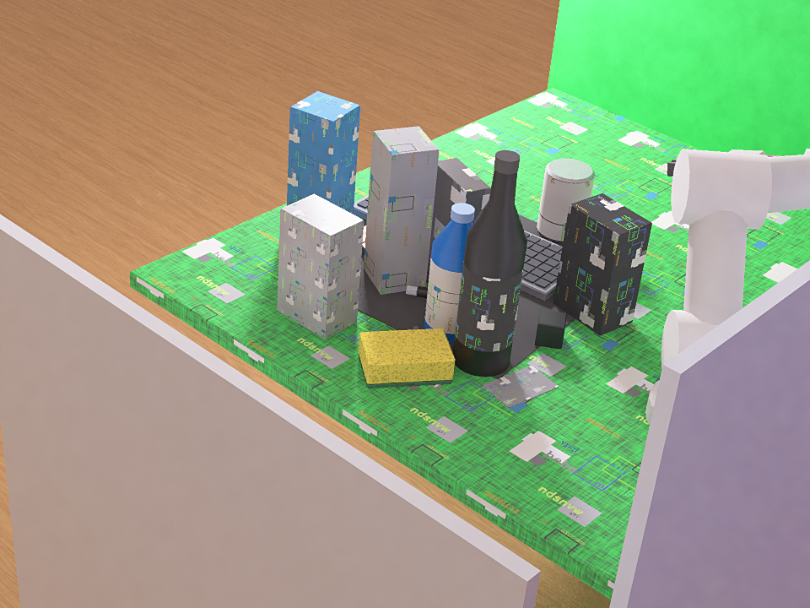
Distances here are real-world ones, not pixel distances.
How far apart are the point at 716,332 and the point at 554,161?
0.742m

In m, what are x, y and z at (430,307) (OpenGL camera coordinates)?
(0.034, -0.005, -1.836)

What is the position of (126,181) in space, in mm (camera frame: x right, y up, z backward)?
(-741, 324, -3673)

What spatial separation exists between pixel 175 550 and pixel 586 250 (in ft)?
2.186

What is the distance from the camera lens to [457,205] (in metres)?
1.780

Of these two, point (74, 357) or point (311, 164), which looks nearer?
point (74, 357)

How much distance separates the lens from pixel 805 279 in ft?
4.842

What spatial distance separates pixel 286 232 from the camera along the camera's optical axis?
71.07 inches

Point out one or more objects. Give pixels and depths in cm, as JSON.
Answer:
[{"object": "block", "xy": [550, 328], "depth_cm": 183.8}]

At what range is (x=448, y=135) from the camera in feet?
7.777

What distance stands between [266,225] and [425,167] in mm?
334

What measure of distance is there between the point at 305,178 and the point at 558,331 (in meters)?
0.441

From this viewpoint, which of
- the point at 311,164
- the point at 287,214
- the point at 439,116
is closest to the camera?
the point at 287,214

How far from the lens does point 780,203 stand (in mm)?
1720

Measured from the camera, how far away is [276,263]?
1.983m

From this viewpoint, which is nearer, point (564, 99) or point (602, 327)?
point (602, 327)

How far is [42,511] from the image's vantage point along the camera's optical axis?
1.902 metres

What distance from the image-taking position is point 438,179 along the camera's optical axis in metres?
1.893
